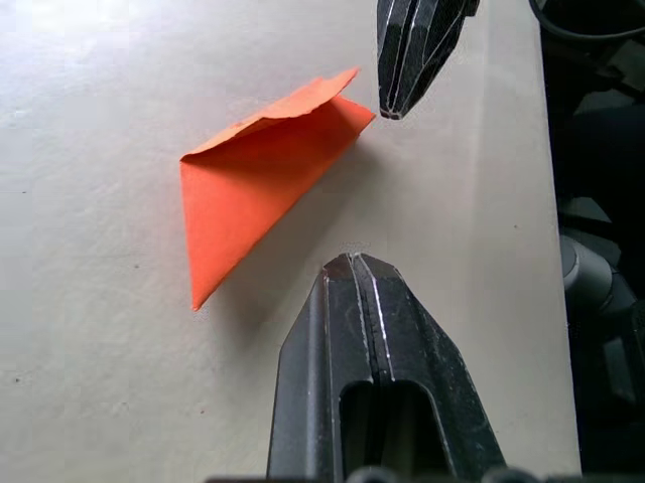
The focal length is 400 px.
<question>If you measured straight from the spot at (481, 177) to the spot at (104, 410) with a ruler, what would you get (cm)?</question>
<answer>approximately 21.1 cm</answer>
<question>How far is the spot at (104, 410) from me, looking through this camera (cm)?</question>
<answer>approximately 12.3 cm</answer>
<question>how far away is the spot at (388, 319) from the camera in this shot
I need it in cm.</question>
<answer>approximately 6.7 cm</answer>
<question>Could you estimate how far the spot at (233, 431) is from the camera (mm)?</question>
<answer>approximately 126 mm</answer>
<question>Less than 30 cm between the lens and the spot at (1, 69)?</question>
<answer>yes</answer>
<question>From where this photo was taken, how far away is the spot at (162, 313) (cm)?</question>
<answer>approximately 14.4 cm</answer>
